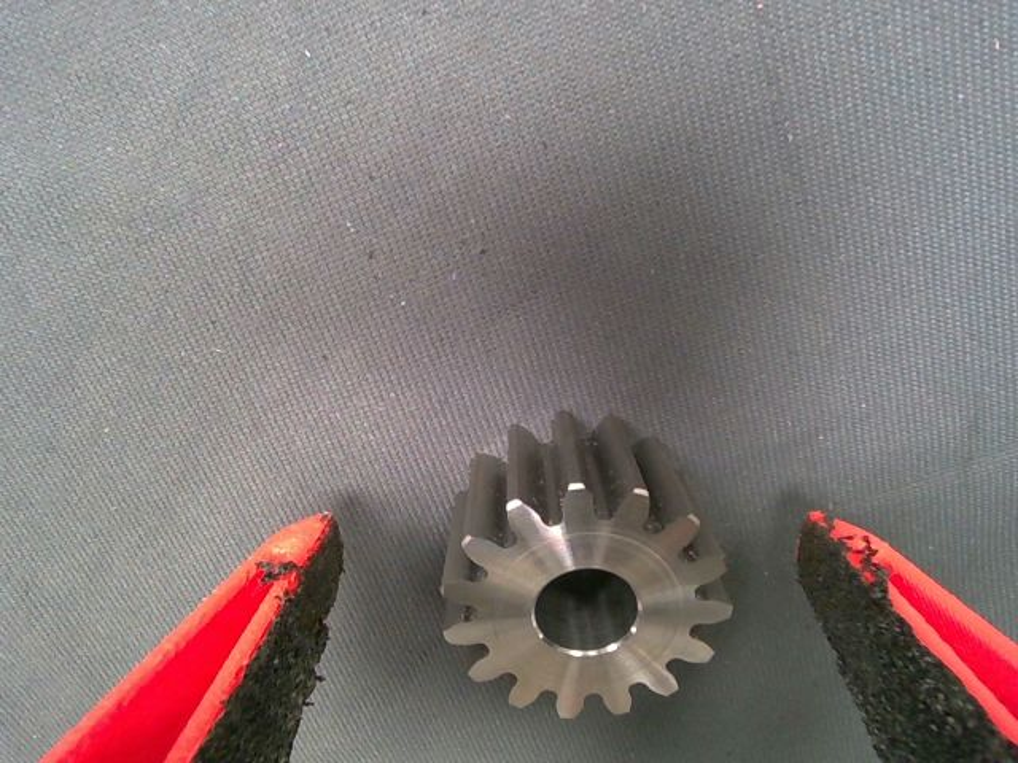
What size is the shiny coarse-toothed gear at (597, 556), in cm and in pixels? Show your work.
Actual size: about 4.0 cm
Edges: (448, 638), (691, 506)
Size in the image = sqrt((691 - 448)^2 + (638 - 506)^2) = 277 px
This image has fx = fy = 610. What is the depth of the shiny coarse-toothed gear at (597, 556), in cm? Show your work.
Distance from the camera = focal length * actual size / size in the image = 610 * 4.0 / 277 = 8.8 cm
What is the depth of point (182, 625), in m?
0.067
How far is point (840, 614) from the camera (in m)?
0.084
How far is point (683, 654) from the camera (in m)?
0.089
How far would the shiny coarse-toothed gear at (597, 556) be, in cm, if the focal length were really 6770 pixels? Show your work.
Distance from the camera = focal length * actual size / size in the image = 6770 * 4.0 / 277 = 97.8 cm
